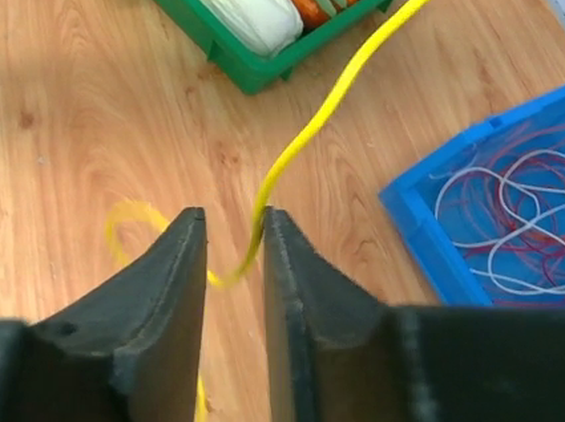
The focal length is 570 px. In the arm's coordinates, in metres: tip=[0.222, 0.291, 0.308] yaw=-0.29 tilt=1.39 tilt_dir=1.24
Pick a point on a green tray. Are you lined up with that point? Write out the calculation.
Green tray: at (253, 70)
Spot straight below the gripper: (141, 379)
Gap right in the picture ≈ 0.069 m
Gap up in the picture ≈ 0.231 m
Picture right, in the arm's axes = (cos(yaw), sin(yaw)) = (cos(-0.29), sin(-0.29)) = (0.958, -0.286)
Picture up, in the arm's axes = (-sin(yaw), cos(yaw)) = (0.286, 0.958)
Move = gap right × picture right + gap up × picture up = 0.069 × (0.958, -0.286) + 0.231 × (0.286, 0.958) = (0.132, 0.202) m
New position = tip + move = (0.222, 0.291) + (0.132, 0.202) = (0.354, 0.493) m
Distance to move = √(0.132² + 0.202²) = 0.241 m
Lined up (within 0.02 m)? 0.241 ≥ 0.02, so no
